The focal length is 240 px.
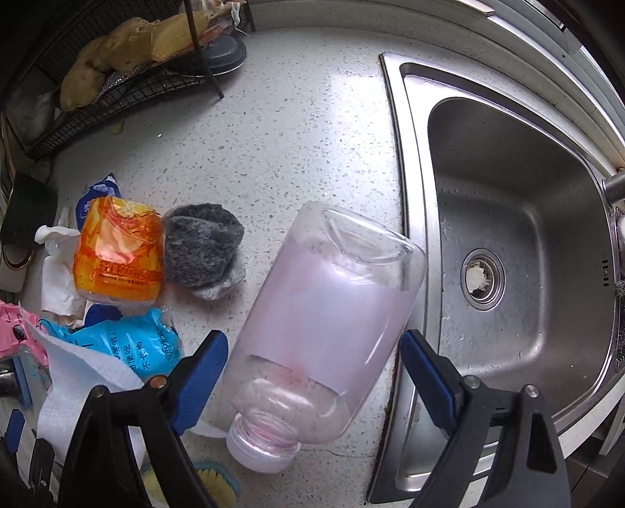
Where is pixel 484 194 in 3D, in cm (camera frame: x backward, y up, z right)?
(-33.6, 13.2, 31.0)

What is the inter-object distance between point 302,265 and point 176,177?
0.451ft

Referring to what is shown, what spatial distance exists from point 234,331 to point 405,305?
0.104 m

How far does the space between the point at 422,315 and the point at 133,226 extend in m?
0.181

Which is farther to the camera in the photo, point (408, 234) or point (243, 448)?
point (408, 234)

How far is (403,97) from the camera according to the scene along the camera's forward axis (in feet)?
0.524

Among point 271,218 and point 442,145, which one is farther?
point 442,145

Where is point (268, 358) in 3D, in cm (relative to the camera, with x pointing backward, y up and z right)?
(-9.4, -3.9, -2.0)

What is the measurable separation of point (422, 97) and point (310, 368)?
241mm

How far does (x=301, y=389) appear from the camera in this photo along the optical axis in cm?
9.1

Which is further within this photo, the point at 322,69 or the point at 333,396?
the point at 322,69

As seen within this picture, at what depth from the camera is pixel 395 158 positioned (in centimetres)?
15.3

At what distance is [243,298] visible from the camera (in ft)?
0.472

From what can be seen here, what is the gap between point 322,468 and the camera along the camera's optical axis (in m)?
0.128

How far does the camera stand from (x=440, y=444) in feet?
0.422

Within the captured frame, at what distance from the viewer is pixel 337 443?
0.430ft

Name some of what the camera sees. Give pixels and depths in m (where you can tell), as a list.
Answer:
- blue packet [129, 344]: 0.106 m
- steel sink [508, 176]: 0.279 m
- orange wrapper [117, 254]: 0.091 m
- clear pinkish bottle [332, 313]

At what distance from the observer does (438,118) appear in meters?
0.203
